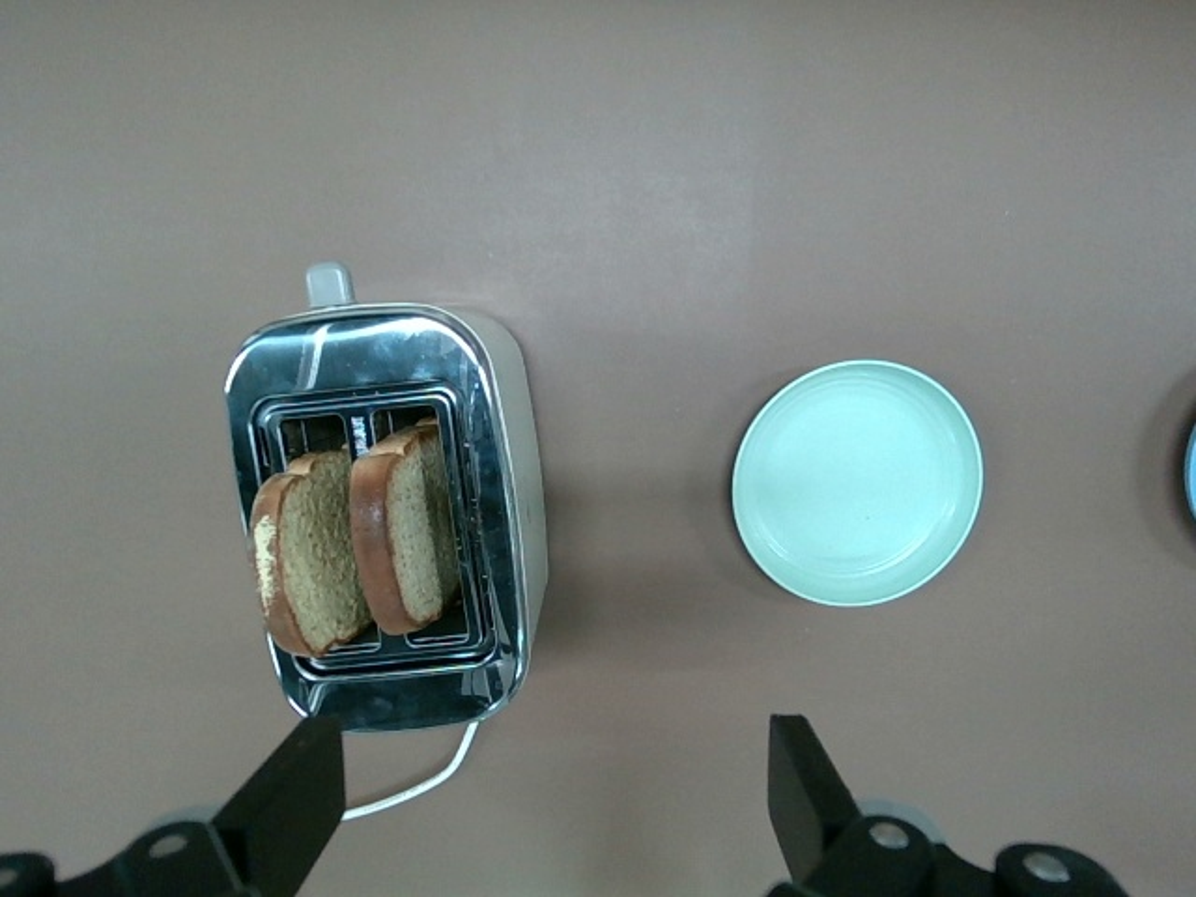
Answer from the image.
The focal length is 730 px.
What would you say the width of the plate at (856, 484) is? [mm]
198 mm.
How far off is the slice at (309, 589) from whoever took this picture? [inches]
15.1 in.
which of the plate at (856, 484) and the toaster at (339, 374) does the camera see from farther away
The plate.
